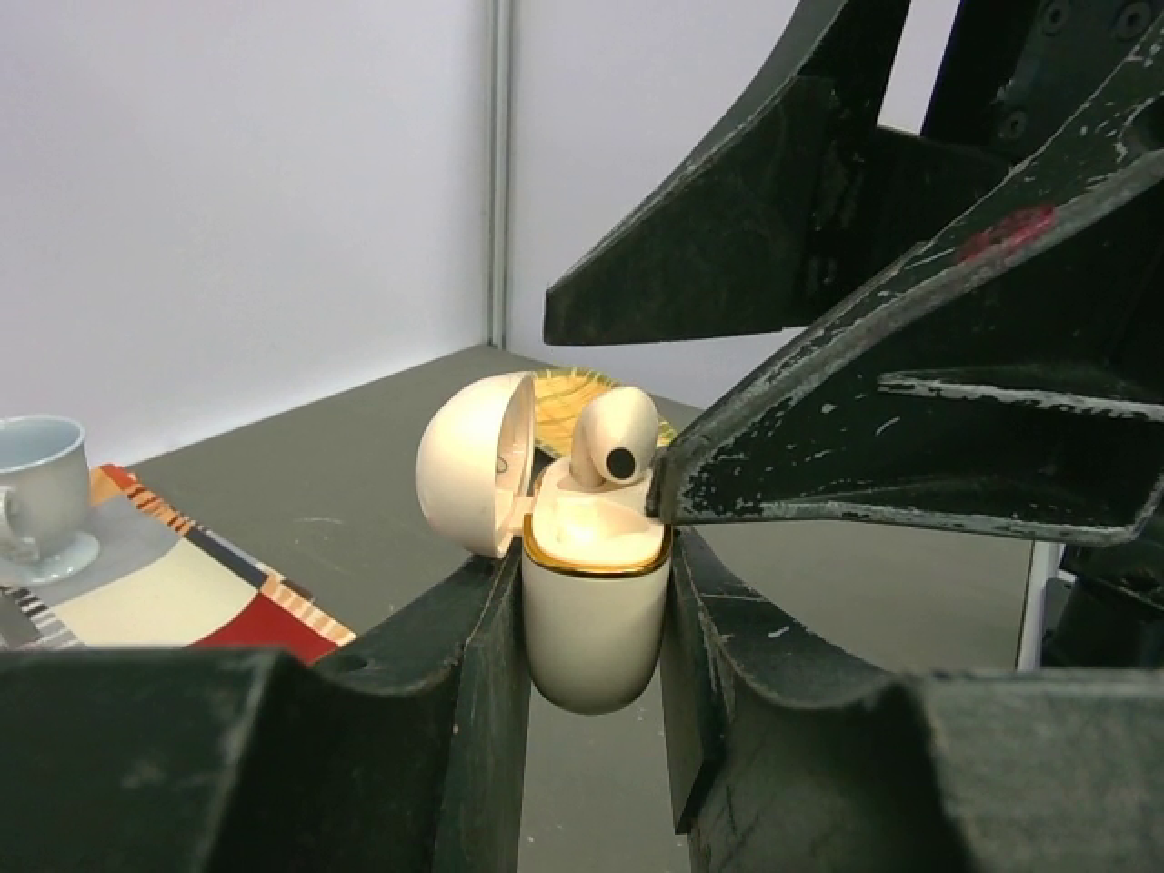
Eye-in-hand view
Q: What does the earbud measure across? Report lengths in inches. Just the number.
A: 0.6
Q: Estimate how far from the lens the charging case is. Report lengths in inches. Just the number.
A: 4.2
